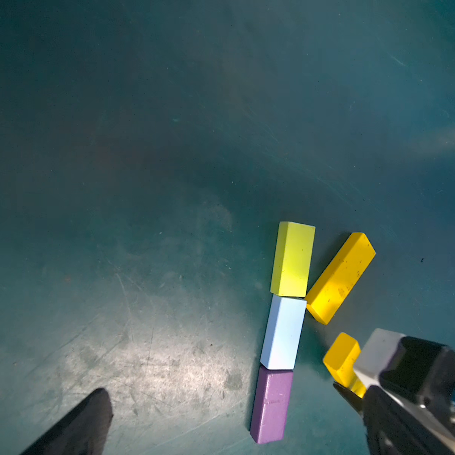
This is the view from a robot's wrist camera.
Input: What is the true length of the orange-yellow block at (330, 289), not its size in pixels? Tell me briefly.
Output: The estimate for the length of the orange-yellow block at (330, 289) is 8.8 cm.
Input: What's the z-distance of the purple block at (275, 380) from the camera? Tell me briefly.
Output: Measured from the camera, the purple block at (275, 380) is 22.2 cm away.
